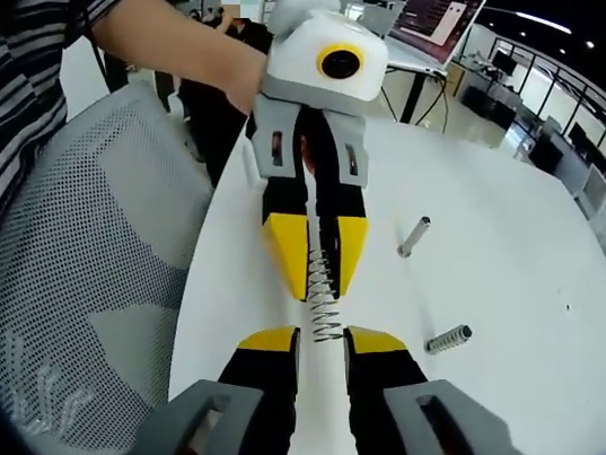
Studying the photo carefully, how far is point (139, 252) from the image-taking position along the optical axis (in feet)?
0.615

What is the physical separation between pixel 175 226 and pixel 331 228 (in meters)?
0.181

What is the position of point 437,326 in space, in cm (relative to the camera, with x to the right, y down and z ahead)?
(14.1, 10.5, 20.9)

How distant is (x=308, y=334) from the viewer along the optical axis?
19.7 cm

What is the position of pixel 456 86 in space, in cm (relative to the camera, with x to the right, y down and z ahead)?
(287.2, -272.0, 326.5)

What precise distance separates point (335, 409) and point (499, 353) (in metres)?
0.210

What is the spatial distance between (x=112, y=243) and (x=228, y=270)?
12.0 cm

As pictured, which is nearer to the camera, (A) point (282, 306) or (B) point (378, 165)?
(A) point (282, 306)

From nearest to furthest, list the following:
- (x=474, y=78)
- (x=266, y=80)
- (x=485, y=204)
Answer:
1. (x=266, y=80)
2. (x=485, y=204)
3. (x=474, y=78)

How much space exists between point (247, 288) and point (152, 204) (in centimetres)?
12.8

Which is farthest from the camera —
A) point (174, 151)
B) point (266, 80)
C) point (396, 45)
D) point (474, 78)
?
point (474, 78)

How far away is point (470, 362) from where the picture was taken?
17.8 centimetres

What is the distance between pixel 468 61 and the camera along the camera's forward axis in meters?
3.002

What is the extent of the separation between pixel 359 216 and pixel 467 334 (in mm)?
136

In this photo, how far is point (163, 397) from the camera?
6.34 inches

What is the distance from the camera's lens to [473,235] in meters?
0.311

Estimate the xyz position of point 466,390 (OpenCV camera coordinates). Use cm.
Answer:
(16.5, 16.6, 15.8)

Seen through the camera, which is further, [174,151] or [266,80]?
[174,151]

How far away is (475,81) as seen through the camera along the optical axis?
298.1 centimetres

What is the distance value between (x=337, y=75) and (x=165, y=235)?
21.6 centimetres

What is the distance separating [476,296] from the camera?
23.7 cm

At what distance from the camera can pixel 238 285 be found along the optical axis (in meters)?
0.221

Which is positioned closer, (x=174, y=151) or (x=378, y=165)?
(x=174, y=151)
